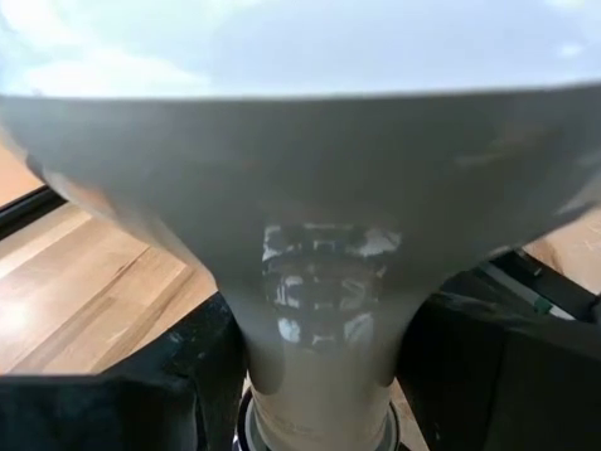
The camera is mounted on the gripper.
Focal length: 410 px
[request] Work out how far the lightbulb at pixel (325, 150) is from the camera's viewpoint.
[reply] roughly 4.6 cm
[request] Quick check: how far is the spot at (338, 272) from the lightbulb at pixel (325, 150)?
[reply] roughly 2.1 cm
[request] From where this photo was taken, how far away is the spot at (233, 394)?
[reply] roughly 8.2 cm
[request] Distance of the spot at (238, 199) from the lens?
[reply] roughly 5.1 cm
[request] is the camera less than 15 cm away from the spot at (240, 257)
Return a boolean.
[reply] true
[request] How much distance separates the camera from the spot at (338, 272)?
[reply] roughly 6.1 cm
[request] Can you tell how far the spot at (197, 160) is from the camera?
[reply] roughly 4.7 cm
